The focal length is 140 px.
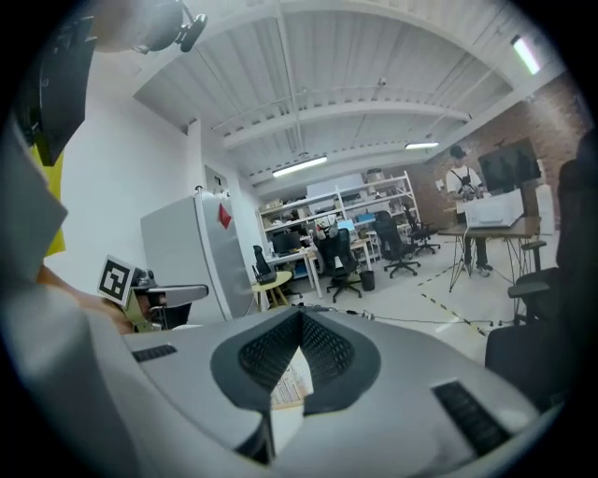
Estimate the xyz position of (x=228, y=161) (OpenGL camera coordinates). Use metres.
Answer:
(-1.183, 1.244, -2.048)

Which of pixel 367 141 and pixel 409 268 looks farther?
pixel 367 141

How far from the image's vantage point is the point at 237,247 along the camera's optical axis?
3.733 feet

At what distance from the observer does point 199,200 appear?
71.6 centimetres

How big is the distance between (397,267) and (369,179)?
89.36 inches

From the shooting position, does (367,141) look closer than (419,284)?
No

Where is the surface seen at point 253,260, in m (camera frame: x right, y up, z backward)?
(-0.769, -0.406, -2.282)

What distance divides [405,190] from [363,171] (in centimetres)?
132.9

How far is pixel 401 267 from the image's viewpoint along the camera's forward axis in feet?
7.099

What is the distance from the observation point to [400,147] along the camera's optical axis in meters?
3.112

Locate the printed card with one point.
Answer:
[292,381]

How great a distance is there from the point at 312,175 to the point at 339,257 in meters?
2.659

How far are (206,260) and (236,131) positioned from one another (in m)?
2.213

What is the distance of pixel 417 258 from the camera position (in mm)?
2456

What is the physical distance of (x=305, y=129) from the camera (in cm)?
225.2

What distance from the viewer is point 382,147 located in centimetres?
316.6

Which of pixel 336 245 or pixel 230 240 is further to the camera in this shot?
pixel 336 245

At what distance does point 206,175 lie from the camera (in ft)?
4.623
